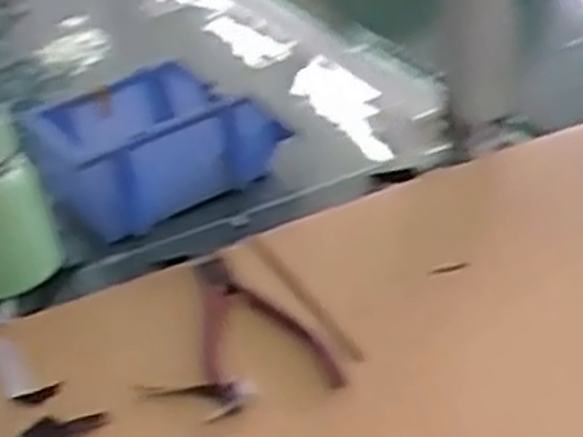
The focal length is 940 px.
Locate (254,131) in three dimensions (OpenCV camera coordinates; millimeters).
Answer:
(-28, -65, 703)

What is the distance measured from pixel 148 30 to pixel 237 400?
0.653m

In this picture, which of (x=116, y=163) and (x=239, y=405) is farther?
(x=116, y=163)

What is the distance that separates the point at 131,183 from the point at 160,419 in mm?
231

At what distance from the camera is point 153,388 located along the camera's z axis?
511 millimetres

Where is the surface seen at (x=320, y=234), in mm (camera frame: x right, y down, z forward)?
(19, 11, 622)

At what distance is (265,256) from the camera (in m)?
0.621

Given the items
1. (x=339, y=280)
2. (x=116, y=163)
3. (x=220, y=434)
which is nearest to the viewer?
(x=220, y=434)

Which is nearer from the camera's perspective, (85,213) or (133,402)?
(133,402)

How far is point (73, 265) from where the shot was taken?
66.0cm

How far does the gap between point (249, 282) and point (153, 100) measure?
224 mm

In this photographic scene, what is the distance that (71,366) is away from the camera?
1.741 feet

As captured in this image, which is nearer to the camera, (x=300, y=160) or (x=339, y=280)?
(x=339, y=280)

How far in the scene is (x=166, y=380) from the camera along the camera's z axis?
1.683ft

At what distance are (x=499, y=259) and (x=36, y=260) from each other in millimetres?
301

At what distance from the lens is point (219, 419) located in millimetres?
487

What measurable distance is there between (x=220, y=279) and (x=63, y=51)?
21.66 inches

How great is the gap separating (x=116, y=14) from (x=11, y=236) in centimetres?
51.7

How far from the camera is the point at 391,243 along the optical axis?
1.950 ft

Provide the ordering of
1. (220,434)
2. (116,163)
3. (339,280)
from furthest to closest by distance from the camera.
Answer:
(116,163) → (339,280) → (220,434)

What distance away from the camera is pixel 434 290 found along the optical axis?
58.0 cm

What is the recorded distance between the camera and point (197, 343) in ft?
1.765

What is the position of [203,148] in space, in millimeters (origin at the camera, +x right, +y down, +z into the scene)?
(-64, -51, 690)
